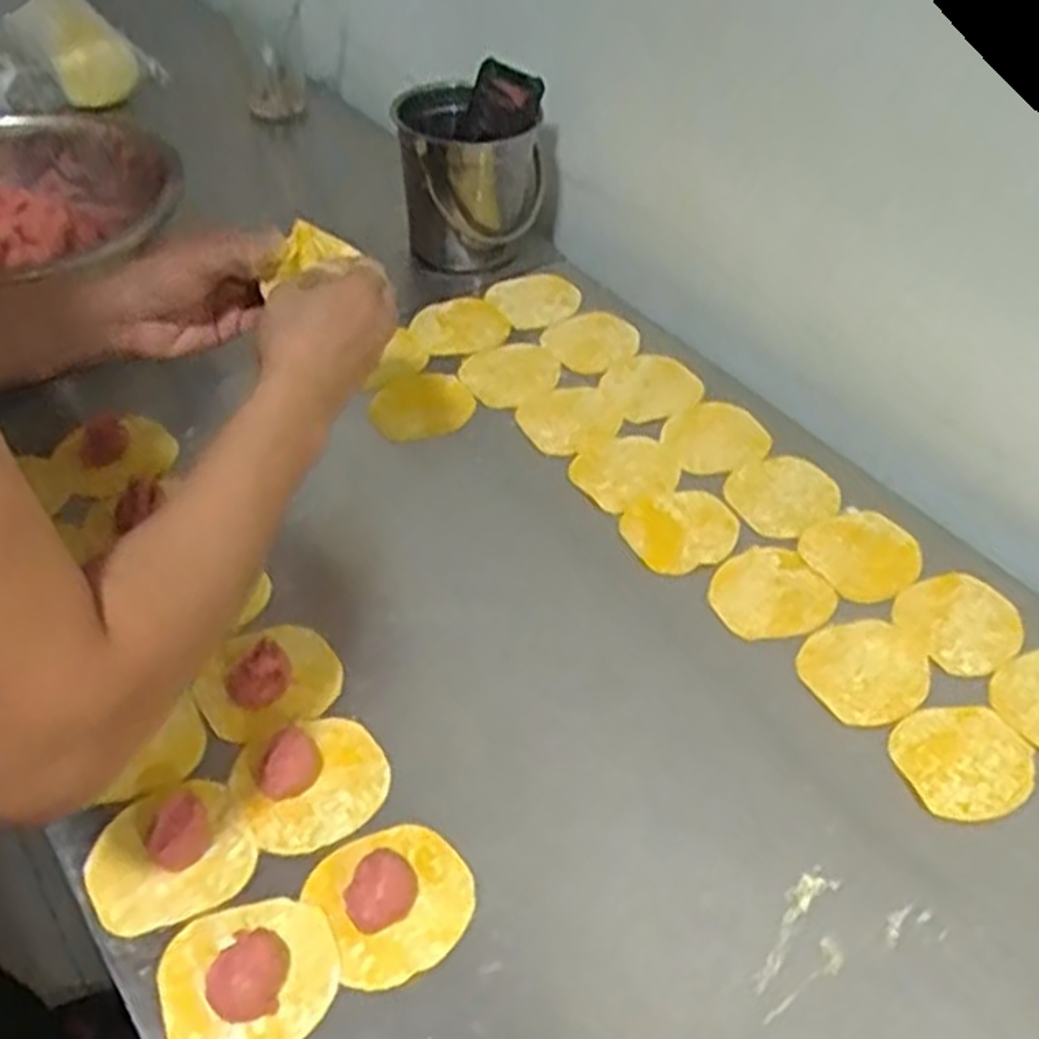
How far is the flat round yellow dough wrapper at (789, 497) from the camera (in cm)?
79.0
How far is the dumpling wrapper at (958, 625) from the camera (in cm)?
70.5
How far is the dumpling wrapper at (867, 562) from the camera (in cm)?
74.6
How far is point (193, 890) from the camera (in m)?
0.542
